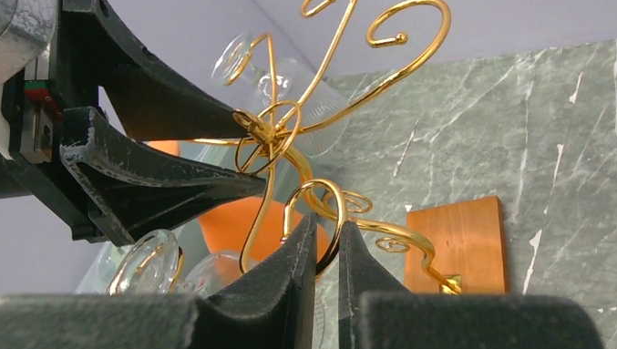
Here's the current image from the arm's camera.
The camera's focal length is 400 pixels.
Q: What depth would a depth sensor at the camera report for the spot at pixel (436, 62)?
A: 66.4 centimeters
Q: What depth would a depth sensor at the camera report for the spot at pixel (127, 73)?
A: 20.5 centimeters
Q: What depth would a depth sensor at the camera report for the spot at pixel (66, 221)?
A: 20.0 centimeters
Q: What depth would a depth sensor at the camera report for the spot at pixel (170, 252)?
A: 21.7 centimeters
